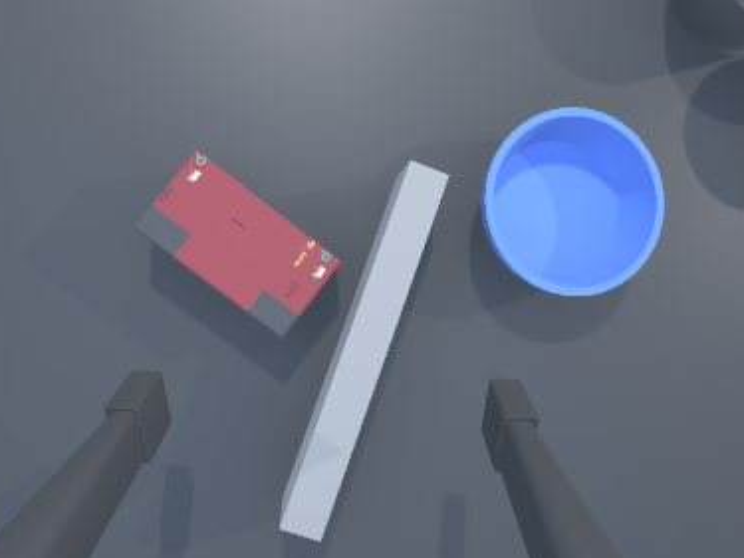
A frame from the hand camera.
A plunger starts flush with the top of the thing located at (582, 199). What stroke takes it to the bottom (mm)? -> 15 mm
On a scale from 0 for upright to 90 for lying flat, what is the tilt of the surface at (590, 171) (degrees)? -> 89°
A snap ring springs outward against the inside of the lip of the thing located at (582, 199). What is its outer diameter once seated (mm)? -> 63 mm
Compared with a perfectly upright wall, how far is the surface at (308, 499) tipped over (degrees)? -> 90°
